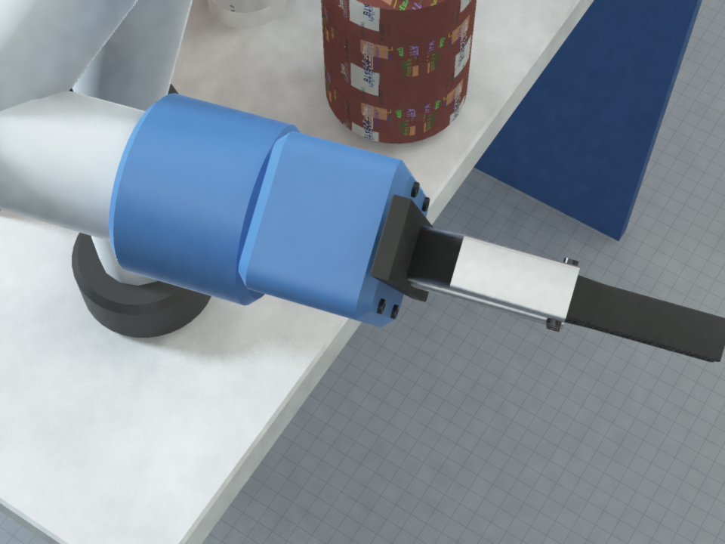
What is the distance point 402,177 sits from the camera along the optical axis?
373 millimetres

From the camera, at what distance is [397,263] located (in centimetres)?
35.7

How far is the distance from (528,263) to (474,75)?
0.441 metres

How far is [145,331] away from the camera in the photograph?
2.268 feet

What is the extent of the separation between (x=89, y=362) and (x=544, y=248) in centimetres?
95.4

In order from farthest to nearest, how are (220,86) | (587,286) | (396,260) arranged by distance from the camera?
(220,86) → (587,286) → (396,260)

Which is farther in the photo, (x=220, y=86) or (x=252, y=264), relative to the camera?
(x=220, y=86)

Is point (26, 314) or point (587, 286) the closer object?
point (587, 286)

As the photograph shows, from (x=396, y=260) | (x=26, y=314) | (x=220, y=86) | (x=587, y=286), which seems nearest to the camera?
(x=396, y=260)

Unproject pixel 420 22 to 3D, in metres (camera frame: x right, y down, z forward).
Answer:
(0.031, -0.132, 0.667)

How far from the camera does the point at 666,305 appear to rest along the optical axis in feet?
1.245

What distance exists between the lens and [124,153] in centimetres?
39.2

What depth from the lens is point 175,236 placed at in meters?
0.389

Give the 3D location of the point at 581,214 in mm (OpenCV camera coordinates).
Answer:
(274, -72, 1573)

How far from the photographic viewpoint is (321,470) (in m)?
1.424

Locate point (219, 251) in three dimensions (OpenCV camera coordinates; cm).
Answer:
(-4.4, -0.6, 38.7)

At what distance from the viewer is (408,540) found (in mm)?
1383

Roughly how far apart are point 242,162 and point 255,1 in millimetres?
431

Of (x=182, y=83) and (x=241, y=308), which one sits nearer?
(x=241, y=308)

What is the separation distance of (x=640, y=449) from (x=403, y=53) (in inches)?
34.06

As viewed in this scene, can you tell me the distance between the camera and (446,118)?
757mm

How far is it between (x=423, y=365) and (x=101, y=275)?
842mm

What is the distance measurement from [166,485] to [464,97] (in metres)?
0.293
